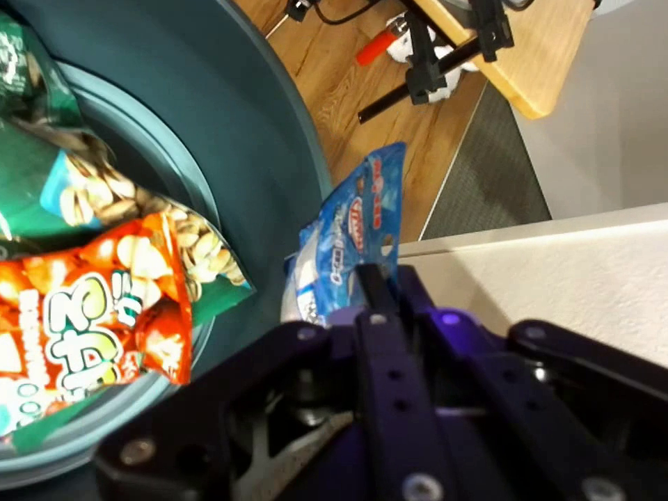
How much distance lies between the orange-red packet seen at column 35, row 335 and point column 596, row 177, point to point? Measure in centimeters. approx. 189.4 cm
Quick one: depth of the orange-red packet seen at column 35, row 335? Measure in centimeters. approx. 21.7 cm
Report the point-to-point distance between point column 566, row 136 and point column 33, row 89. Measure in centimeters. approx. 184.7 cm
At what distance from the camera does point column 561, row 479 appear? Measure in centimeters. approx. 7.4 cm
